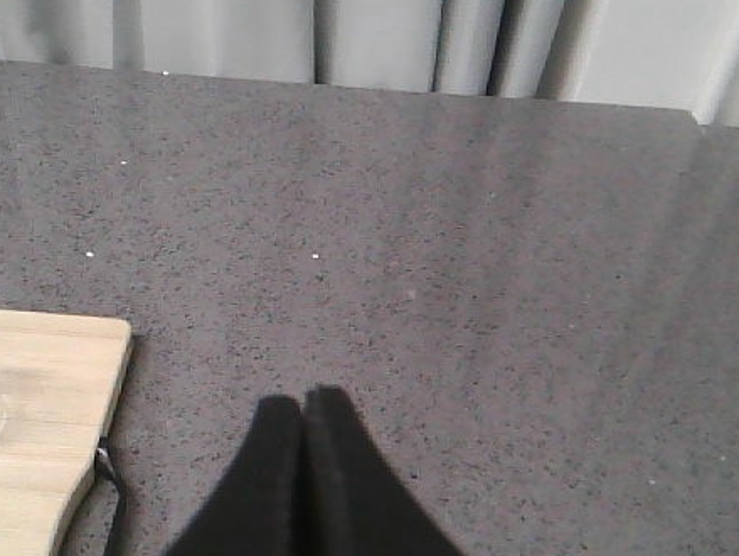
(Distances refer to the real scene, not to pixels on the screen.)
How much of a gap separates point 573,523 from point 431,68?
44.4 cm

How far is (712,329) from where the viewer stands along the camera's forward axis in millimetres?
564

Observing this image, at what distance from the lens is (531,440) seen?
1.566ft

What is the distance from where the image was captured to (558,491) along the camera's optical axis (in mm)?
455

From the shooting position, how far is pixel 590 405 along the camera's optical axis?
502 millimetres

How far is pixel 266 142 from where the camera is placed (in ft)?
2.201

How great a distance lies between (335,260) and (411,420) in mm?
141

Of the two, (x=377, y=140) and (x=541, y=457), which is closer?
(x=541, y=457)

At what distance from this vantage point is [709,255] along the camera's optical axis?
62.4 centimetres

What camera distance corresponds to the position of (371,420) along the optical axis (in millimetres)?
473

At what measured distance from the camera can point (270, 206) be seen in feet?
1.996

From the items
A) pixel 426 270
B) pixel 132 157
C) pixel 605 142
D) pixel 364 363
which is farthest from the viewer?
pixel 605 142

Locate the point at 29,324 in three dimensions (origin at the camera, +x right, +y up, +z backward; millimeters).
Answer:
(-197, -27, -469)

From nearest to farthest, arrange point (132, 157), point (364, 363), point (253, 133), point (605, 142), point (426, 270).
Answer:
point (364, 363), point (426, 270), point (132, 157), point (253, 133), point (605, 142)

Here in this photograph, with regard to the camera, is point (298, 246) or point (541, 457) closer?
point (541, 457)

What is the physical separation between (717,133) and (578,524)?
0.455 metres

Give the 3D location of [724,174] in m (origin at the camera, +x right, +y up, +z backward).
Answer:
(0.294, 0.087, -0.709)

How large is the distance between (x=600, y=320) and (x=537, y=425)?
0.349 ft

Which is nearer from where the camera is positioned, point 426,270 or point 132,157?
point 426,270

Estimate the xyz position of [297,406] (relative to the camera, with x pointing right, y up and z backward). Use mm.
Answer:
(-10, -17, -110)

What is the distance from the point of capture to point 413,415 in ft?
1.572

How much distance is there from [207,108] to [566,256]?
323 millimetres
